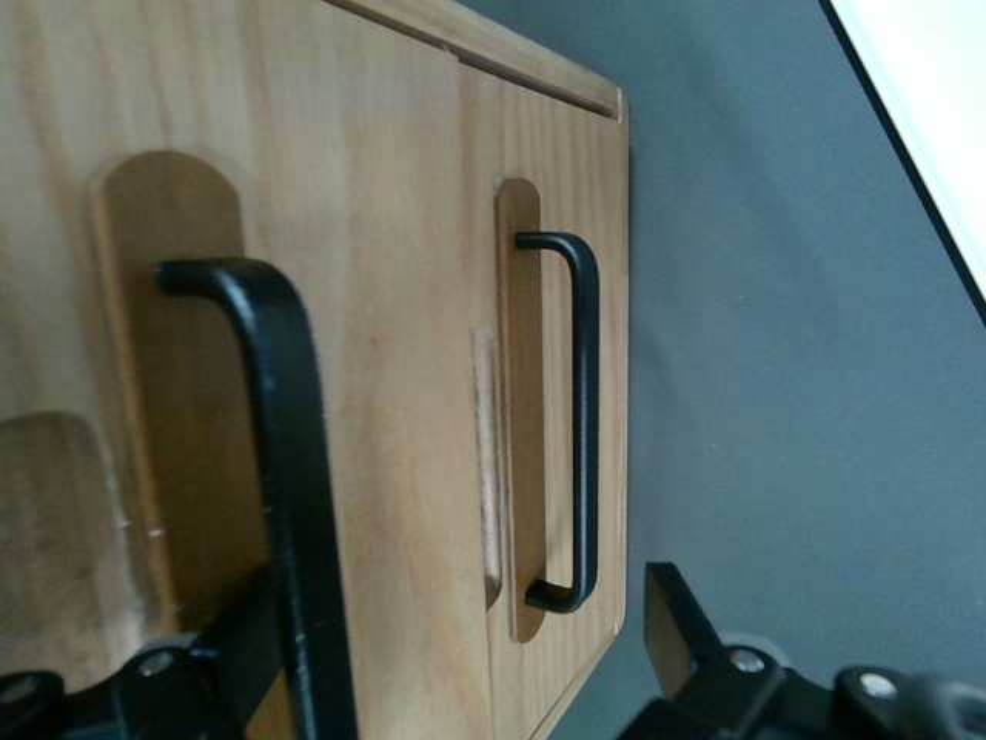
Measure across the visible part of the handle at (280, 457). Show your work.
Physical size ≈ 9.4 cm
Edges: (220, 261), (352, 690)
Size in the image = √((352 − 220)² + (690 − 261)²) = 449 px
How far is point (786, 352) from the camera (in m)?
0.32
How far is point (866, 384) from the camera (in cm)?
30.2
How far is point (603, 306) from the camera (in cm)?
32.4
